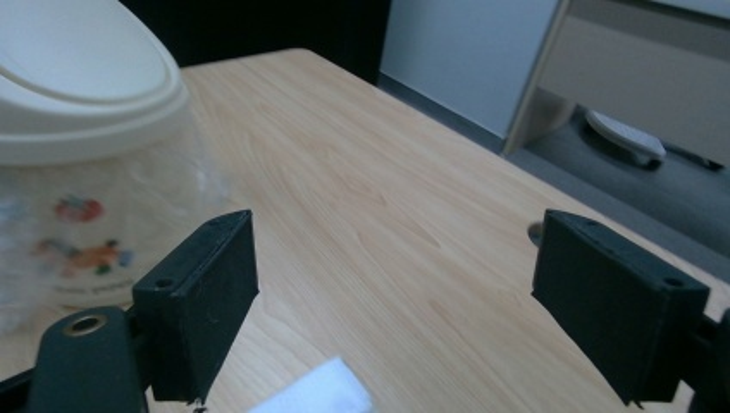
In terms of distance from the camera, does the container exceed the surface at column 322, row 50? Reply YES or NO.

NO.

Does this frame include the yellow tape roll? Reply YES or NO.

NO.

